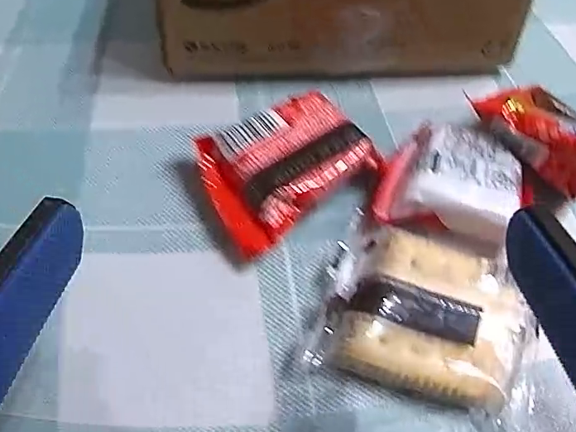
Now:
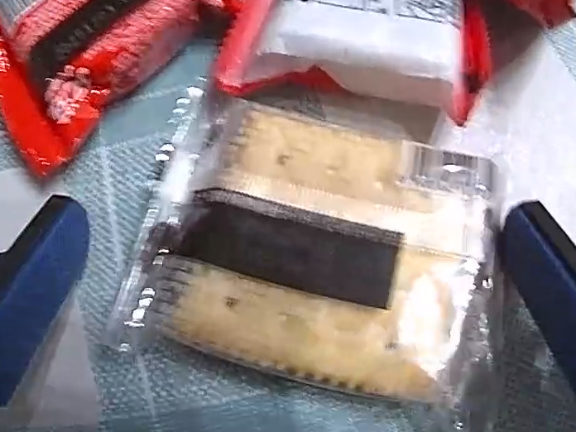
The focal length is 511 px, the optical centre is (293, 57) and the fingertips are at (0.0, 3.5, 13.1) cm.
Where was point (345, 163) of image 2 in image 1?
[449, 268]
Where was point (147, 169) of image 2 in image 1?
[321, 261]
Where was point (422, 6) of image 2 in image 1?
[499, 181]
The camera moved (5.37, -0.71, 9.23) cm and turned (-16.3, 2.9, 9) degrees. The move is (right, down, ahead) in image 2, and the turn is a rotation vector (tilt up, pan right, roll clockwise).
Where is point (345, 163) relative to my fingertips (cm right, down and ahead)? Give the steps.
In image 1: (449, 268)
Lens distortion: too large to triangulate
Estimated depth: about 12.3 cm
Right of the camera = (x - centre x) * depth / focal length = (345 - 293) * 12.3 / 511 = 1.3 cm
Down from the camera = (y - centre y) * depth / focal length = (163 - 57) * 12.3 / 511 = 2.6 cm
Offset = (right, down, depth) - fingertips = (1.3, 2.6, 12.3) - (0.0, 3.5, 13.1) = (1.3, -0.9, -0.8) cm
Between the fingers? maybe
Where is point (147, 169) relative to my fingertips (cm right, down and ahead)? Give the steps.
In image 1: (321, 261)
Lens distortion: significant, but it mostly cancels in the depth
Corrected for the turn = (321, 261) rotated by (16.3, -2.9, -9) degrees = (312, 102)
Shift in x = 312 - 147 = 165 px
Pixels from centre = 312 - 293 = 19 px
Depth = (focal length * move right - pixels from centre * move ahead) / shift = (511 * 5.37 - 19 * 9.23) / 165 = (2744.07 - 175.37) / 165 = 2568.7 / 165 = 15.6 cm
Right of the camera: about -4.6 cm
Down from the camera: about 3.5 cm
Offset = (right, down, depth) - fingertips = (-4.6, 3.5, 15.6) - (0.0, 3.5, 13.1) = (-4.6, 0.0, 2.5) cm
Between the fingers? no
